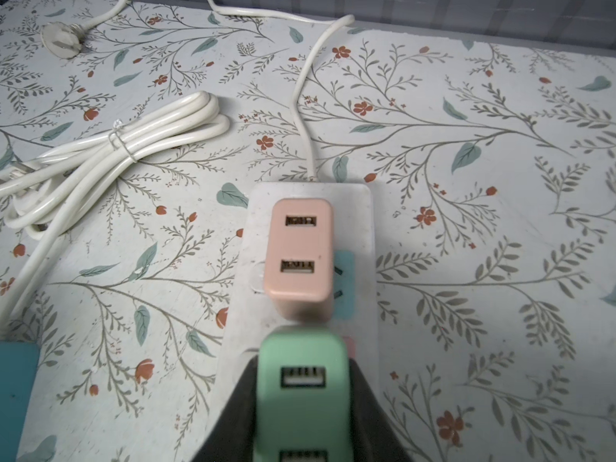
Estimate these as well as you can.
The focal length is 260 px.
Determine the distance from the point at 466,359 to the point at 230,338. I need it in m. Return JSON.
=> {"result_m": 0.130}
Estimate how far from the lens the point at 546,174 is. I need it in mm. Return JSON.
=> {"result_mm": 188}
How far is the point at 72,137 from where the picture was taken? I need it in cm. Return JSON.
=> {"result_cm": 24.0}
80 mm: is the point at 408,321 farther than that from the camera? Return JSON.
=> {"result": true}
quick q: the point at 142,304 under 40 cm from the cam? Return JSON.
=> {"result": true}
